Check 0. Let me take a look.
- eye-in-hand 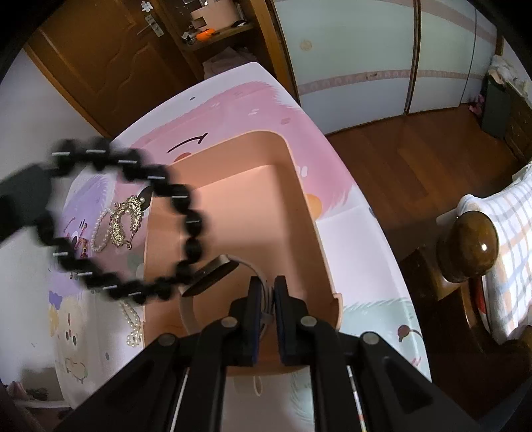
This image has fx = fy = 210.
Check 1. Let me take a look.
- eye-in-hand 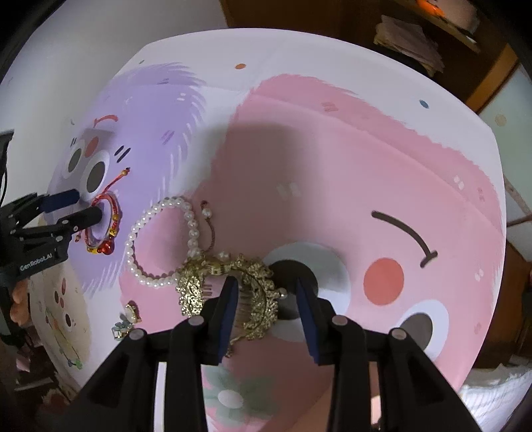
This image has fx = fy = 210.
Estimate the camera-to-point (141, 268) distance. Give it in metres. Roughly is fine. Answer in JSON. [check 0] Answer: {"answer_m": 0.19}
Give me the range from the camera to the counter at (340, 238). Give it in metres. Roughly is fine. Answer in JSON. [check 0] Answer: {"answer_m": 0.15}
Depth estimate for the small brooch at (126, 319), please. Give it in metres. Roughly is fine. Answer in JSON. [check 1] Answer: {"answer_m": 0.14}
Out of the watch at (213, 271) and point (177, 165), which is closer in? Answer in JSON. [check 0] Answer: {"answer": "watch at (213, 271)"}
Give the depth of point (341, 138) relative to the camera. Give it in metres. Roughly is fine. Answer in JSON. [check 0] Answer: {"answer_m": 1.01}
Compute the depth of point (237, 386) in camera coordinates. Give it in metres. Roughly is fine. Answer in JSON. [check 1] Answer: {"answer_m": 0.12}
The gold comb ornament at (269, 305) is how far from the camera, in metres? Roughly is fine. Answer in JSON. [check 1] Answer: {"answer_m": 0.12}
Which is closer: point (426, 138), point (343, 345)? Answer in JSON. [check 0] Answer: {"answer": "point (343, 345)"}
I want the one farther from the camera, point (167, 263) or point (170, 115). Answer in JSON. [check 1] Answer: {"answer": "point (170, 115)"}
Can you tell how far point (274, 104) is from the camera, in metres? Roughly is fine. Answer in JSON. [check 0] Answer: {"answer_m": 0.25}
